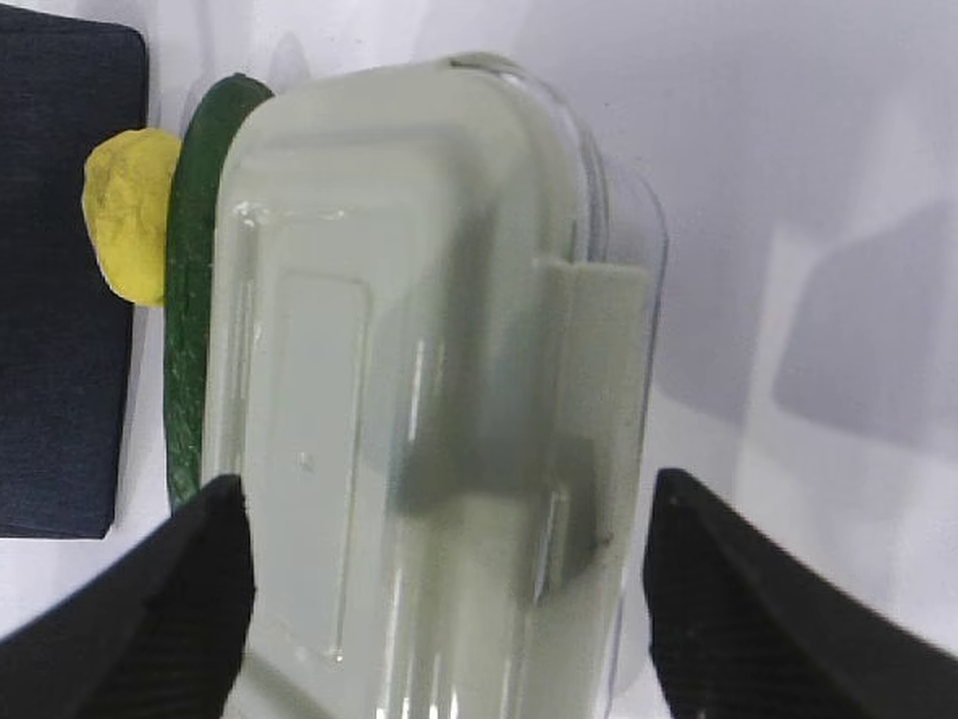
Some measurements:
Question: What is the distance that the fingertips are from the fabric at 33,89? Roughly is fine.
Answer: 27 centimeters

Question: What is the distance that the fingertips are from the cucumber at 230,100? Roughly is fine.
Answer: 17 centimeters

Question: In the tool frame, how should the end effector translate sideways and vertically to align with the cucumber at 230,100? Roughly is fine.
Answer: left by 6 centimeters, up by 4 centimeters

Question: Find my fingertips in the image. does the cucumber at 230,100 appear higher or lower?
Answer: higher

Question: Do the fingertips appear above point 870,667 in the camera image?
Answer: yes

